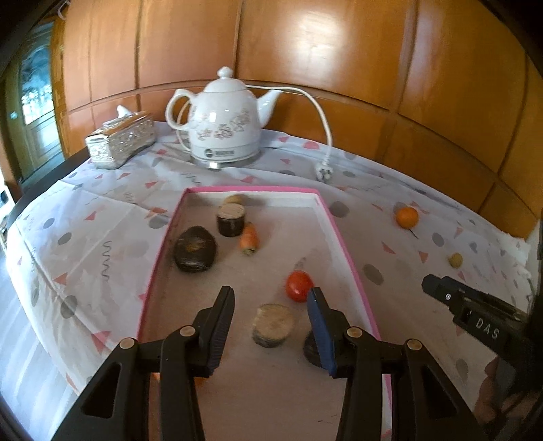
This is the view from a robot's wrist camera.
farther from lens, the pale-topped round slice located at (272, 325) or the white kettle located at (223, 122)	white kettle
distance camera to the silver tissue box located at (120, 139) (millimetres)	348
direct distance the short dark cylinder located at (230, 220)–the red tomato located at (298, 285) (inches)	4.1
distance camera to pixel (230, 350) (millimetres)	149
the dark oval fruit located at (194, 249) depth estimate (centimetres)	19.0
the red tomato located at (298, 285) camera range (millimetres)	175
